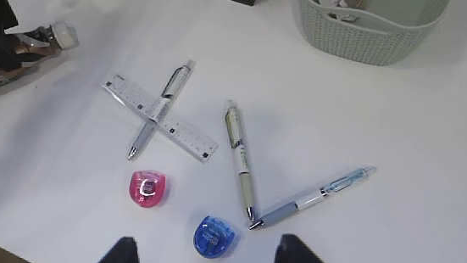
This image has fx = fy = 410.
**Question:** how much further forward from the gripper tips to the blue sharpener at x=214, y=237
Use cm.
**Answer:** ~26.0 centimeters

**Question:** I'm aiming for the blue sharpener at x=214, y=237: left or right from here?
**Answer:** right

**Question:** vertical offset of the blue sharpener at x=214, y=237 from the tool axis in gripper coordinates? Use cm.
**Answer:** down: 17.8 centimeters

